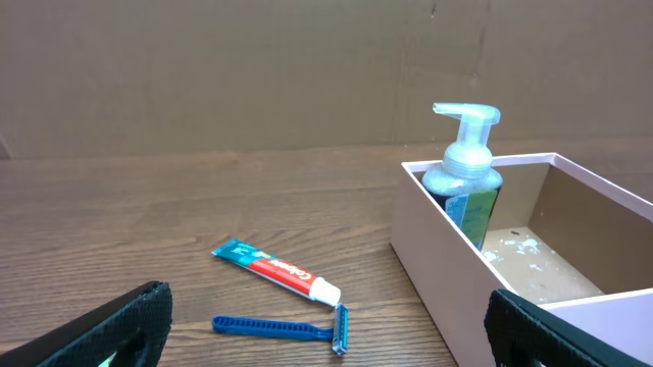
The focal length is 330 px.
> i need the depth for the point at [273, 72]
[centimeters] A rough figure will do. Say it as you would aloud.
fifty-five centimetres
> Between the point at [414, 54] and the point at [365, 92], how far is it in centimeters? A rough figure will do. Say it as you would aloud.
ten centimetres
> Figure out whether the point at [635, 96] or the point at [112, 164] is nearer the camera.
the point at [112, 164]
